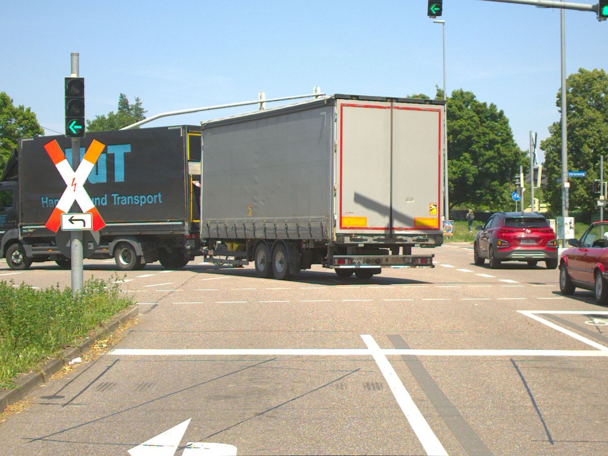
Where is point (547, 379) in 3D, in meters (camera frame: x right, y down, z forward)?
(2.18, 1.35, 11.65)

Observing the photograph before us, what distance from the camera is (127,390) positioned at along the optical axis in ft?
35.8

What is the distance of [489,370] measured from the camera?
40.6 ft

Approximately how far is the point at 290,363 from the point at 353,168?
504 inches

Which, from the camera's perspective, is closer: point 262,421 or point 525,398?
point 262,421

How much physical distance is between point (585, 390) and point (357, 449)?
342 centimetres

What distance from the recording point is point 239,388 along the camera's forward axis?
11.1 m

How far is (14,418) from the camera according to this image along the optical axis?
9.43 m

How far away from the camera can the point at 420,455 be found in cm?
811

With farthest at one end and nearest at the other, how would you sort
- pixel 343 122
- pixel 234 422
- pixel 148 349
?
pixel 343 122
pixel 148 349
pixel 234 422

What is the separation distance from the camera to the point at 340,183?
25695 mm

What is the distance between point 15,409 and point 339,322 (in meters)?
8.03

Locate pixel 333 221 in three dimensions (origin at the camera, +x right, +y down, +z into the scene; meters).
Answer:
(0.58, -0.12, 26.04)

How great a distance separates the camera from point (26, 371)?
1099 centimetres

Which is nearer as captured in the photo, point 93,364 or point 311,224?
point 93,364

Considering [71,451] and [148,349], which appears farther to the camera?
[148,349]

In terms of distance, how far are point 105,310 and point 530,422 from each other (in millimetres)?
7208

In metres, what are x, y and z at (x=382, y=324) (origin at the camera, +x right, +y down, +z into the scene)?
(1.01, 1.25, 16.88)

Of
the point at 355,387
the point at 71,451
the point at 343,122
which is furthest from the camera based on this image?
the point at 343,122

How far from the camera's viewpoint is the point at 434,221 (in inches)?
1034

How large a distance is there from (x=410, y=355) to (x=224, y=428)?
4.53 metres

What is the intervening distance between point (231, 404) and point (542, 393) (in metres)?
2.57

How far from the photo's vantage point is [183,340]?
14.9 metres
